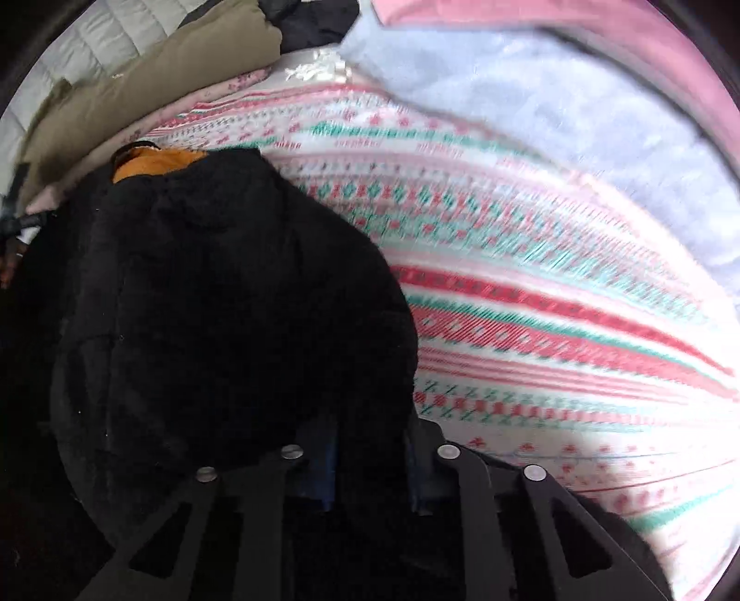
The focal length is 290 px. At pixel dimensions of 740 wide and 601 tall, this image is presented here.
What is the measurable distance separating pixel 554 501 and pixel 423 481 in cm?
3.7

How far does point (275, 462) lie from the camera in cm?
6.9

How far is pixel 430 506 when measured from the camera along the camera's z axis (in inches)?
2.38

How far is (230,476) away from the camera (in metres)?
0.06

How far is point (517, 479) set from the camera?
0.06m

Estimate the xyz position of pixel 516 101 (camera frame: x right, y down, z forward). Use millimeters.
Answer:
(133, -196, 173)

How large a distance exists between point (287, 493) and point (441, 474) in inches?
1.65

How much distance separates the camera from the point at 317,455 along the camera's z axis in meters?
0.07

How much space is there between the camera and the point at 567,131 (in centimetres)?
16.3

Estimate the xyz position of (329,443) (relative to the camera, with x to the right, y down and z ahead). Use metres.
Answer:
(-0.012, 0.038, 0.081)

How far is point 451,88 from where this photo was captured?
0.20m

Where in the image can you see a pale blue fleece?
(577,115)

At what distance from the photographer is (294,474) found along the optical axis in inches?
2.64
